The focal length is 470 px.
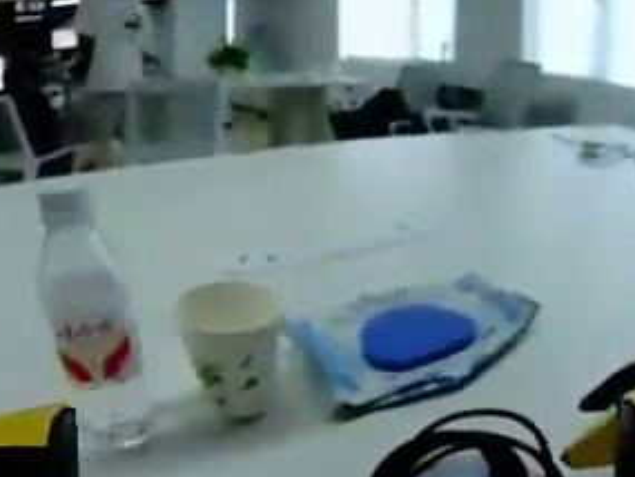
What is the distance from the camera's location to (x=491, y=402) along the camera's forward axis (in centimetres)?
32.3

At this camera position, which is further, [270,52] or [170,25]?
[270,52]

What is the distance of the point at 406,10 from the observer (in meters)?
3.553

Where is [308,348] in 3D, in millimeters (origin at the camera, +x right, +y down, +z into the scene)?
(-7, 85, 359)

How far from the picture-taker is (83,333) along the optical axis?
0.778ft

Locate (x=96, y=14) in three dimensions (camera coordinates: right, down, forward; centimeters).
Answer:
(-118.9, -116.8, 211.9)

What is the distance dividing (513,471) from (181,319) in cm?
22.0

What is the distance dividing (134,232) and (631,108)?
2.496m

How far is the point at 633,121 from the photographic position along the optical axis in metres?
2.069

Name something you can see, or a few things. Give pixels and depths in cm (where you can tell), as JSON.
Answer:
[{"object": "white table", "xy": [308, 183], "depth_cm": 85.2}, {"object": "paper cup", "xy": [228, 346], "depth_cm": 27.9}, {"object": "clear water bottle", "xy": [85, 315]}]

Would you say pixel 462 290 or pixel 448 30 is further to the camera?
pixel 448 30

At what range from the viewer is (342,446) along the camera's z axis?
290 millimetres

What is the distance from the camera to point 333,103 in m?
3.137

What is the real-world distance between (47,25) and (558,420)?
357.4cm

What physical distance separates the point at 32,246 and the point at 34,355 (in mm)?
281

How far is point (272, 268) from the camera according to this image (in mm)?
538

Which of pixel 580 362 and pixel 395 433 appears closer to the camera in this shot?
pixel 395 433

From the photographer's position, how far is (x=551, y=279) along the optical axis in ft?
1.634
